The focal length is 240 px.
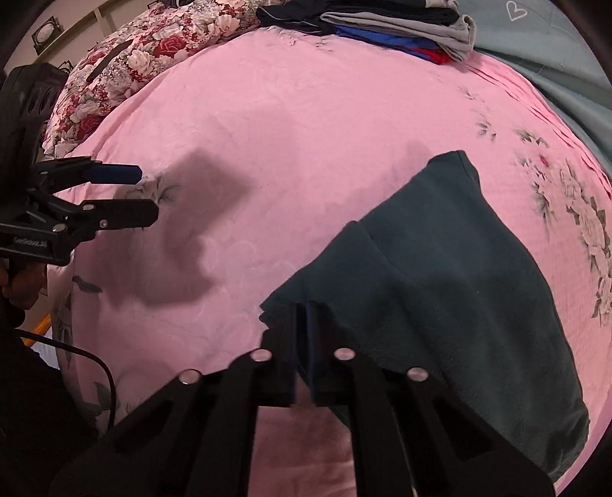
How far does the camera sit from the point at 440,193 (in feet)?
0.41

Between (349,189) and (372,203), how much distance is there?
0.02 metres

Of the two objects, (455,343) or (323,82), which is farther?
(323,82)

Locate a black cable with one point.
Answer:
(113, 386)

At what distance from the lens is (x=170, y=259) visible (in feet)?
0.51

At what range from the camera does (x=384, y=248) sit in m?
0.12

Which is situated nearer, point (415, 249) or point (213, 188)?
point (415, 249)

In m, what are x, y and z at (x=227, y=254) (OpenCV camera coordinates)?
(-0.051, 0.003, 0.154)

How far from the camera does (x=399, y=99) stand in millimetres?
209

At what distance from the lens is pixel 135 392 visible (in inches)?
4.37

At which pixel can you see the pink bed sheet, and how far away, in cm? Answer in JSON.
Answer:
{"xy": [287, 114], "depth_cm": 21.2}

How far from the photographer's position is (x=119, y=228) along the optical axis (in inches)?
4.35

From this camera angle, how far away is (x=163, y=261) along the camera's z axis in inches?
6.11

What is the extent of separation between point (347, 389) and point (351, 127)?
0.685ft

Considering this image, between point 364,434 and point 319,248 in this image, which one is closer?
point 364,434

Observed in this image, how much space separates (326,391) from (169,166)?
0.770 ft

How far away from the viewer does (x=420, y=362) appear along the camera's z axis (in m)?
0.09

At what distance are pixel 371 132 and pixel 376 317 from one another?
167 mm

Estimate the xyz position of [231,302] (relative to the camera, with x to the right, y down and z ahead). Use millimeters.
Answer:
(-44, 33, 140)
